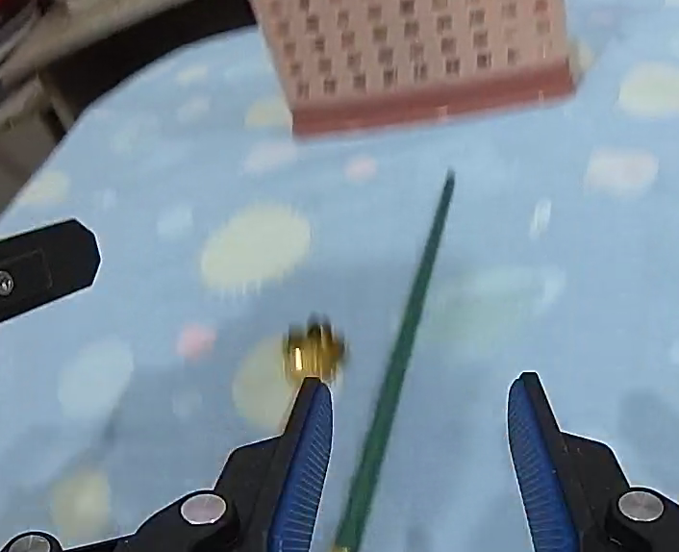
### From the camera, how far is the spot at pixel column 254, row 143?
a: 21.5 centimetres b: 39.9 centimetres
b

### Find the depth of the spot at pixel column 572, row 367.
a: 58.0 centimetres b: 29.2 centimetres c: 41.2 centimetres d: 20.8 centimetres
d

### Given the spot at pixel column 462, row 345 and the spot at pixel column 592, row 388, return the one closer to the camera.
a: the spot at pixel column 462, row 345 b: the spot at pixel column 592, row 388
b

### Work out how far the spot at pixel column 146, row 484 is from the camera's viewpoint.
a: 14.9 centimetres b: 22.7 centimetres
b

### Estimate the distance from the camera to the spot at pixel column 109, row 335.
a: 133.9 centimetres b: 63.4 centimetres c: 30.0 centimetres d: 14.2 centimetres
c

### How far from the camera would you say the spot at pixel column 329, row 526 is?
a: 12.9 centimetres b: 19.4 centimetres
b

